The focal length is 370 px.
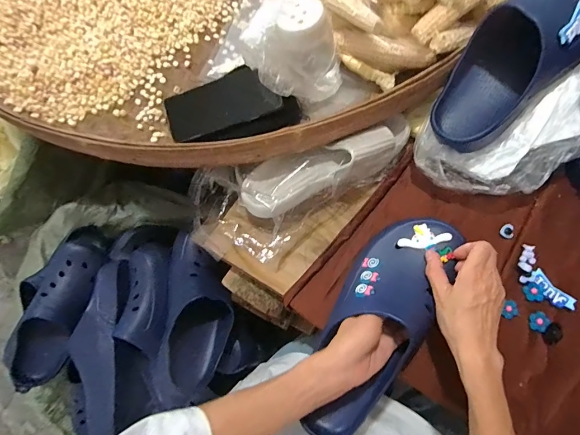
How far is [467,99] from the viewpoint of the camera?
1.565ft

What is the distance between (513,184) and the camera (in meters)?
0.465

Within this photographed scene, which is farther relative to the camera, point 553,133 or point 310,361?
point 553,133

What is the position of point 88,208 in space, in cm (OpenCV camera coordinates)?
(-50.5, -2.2, 97.9)

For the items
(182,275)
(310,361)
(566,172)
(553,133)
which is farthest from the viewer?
(182,275)

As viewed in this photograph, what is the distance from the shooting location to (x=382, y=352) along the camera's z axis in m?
0.414

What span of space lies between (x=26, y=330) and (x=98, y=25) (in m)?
0.544

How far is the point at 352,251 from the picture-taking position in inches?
20.52

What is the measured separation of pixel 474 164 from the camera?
483mm

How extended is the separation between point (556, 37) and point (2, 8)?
90.5 centimetres

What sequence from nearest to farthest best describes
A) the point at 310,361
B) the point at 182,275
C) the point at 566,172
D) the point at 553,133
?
the point at 310,361, the point at 553,133, the point at 566,172, the point at 182,275

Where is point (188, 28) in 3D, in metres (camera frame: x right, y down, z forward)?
(-0.172, -0.325, 0.648)

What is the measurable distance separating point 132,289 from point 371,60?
55.4 cm

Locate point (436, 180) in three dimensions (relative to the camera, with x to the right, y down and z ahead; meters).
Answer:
(0.208, -0.053, 0.500)

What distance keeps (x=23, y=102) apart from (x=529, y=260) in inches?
32.22

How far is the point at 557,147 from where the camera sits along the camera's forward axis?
0.456 metres

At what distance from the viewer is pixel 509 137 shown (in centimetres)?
47.3

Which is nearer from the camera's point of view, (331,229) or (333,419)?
(333,419)

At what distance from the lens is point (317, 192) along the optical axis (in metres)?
0.496

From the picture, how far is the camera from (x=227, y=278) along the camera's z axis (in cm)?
57.4

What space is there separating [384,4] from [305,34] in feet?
0.394

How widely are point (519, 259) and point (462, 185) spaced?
0.128 meters

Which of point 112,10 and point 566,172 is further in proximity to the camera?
point 112,10
